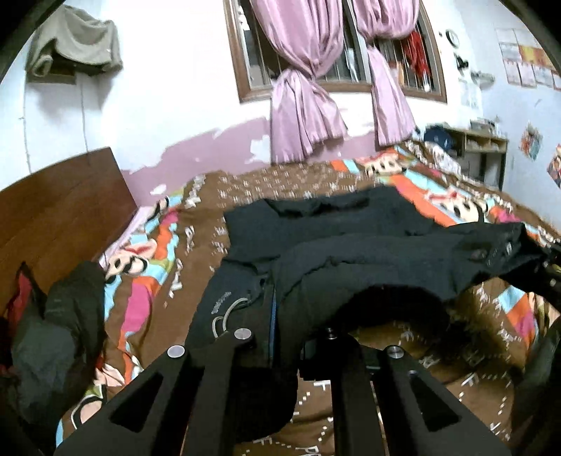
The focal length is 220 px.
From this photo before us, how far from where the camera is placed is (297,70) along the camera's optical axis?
102.3 cm

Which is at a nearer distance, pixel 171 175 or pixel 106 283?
pixel 106 283

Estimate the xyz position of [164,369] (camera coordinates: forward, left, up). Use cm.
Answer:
(5.4, 4.0, -4.5)

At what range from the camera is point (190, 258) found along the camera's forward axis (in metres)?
0.523

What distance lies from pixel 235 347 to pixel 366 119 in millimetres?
1561

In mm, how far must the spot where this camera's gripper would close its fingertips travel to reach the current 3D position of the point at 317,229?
344

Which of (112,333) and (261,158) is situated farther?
(261,158)

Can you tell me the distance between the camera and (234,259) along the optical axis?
417 mm

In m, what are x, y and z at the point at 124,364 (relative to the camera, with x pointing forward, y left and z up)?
(0.283, 0.311, -0.254)

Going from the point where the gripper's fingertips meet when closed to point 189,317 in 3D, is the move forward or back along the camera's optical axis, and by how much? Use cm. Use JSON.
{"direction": "forward", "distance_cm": 24.0}

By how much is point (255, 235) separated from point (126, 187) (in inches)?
45.15

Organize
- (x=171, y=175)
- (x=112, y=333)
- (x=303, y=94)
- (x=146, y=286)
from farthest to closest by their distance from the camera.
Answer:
(x=171, y=175) > (x=303, y=94) > (x=146, y=286) > (x=112, y=333)

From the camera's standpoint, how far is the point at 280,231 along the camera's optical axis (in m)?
0.483

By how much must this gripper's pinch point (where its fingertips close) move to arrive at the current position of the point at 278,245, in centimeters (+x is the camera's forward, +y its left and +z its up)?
(30.5, 0.6, 1.7)

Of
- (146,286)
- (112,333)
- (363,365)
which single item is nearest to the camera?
(363,365)

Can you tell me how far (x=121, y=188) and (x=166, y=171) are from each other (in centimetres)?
31.3

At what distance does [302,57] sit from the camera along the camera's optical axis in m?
0.953

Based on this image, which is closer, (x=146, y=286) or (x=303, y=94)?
(x=146, y=286)

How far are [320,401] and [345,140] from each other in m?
1.423

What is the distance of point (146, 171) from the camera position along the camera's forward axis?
1.129 metres

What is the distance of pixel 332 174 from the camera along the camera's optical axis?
81.5 cm

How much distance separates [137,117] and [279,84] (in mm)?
889

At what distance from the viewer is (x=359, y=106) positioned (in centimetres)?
118.9

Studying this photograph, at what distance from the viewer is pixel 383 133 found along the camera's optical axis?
1250 mm

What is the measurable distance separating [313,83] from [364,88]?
0.375 m

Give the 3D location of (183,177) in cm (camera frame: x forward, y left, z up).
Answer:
(121.4, 62.0, 37.0)

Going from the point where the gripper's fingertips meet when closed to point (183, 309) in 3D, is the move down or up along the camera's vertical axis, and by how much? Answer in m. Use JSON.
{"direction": "down", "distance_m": 0.116}
